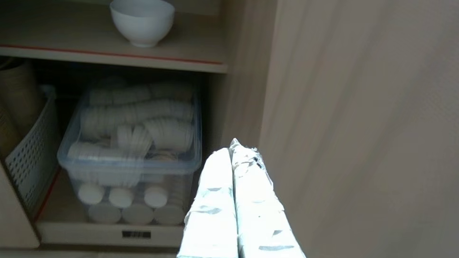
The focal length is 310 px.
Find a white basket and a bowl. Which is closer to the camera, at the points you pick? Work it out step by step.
White basket: pixel (32, 158), depth ≈ 73.9 cm
Bowl: pixel (134, 25), depth ≈ 52.9 cm
Compare the depths: 52.9 < 73.9
Answer: bowl
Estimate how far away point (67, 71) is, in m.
0.95
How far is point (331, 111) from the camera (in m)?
0.21
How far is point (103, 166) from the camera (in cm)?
62.9
